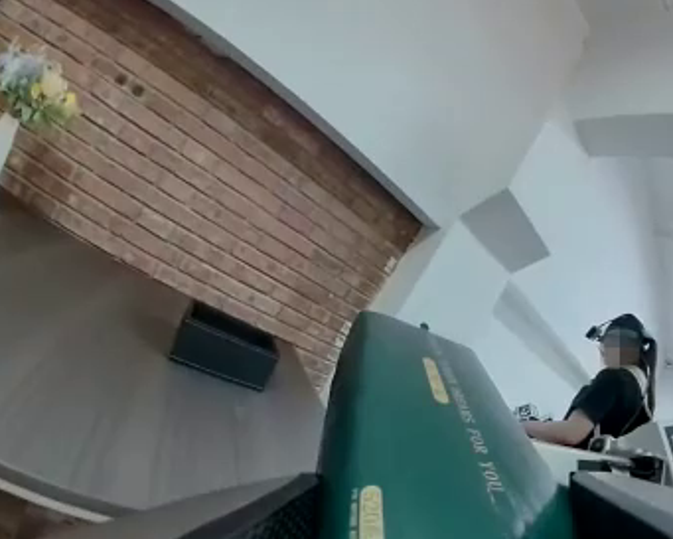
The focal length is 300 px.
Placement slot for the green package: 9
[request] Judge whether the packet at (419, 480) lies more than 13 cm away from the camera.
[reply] no
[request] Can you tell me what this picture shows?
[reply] A tilted view of a room shows a green package between gripper jaws, a black open container on a grey surface, a brick wall, some flowers and a person wearing dark headgear.
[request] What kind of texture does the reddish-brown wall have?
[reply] It has a brick texture, with rows of bricks separated by visible joints.
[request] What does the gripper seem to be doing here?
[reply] It seems to be holding and moving a green package with printed writing on it.
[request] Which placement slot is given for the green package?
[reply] The green package's placement slot is 9.
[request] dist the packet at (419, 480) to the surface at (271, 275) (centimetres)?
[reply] 100.6 cm
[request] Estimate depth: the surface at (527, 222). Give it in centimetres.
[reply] 93.2 cm
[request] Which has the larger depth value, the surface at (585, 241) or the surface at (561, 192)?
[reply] the surface at (585, 241)
